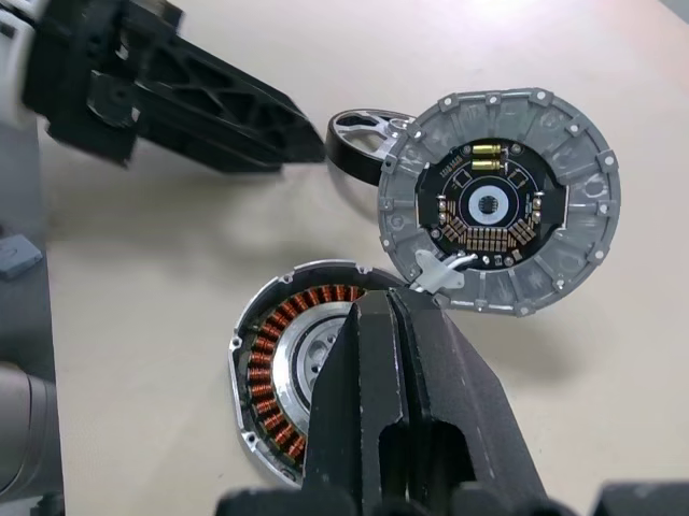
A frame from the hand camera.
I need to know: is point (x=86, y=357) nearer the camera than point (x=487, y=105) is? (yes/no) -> no
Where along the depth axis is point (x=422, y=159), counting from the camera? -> 15.4 cm
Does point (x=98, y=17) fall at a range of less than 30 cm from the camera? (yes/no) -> yes
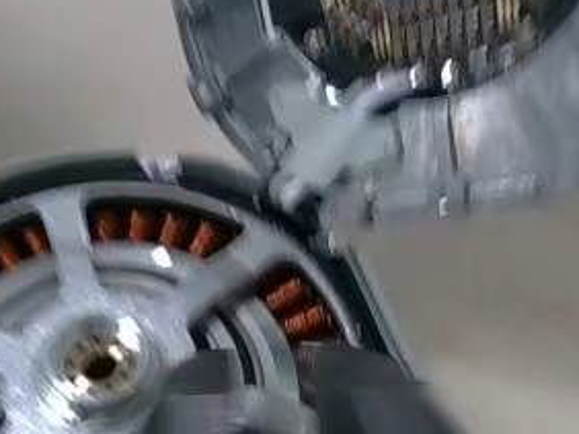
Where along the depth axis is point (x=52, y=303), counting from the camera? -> 11.6 cm
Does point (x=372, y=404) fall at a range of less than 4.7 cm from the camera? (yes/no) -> no
